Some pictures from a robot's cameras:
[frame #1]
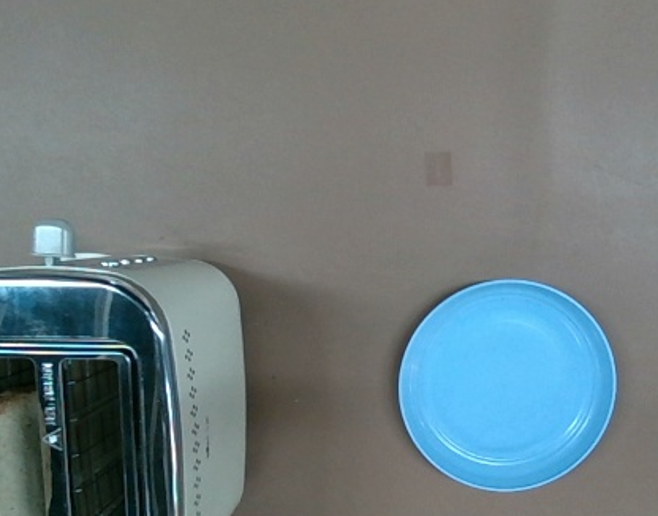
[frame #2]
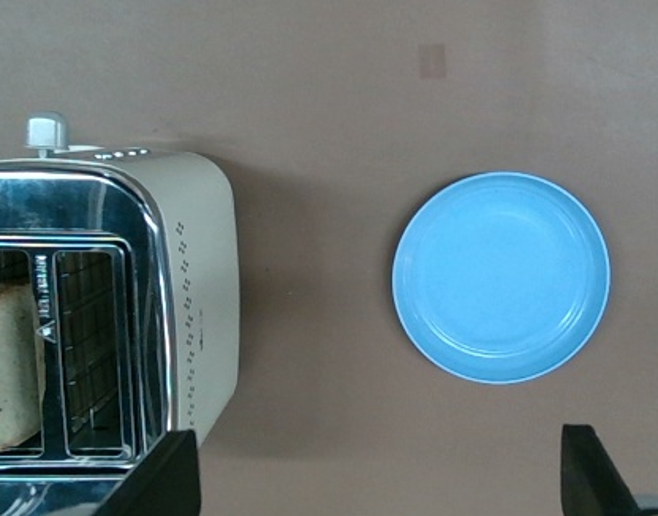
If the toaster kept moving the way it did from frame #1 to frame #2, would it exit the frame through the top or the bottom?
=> The top
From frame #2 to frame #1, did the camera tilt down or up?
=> Up
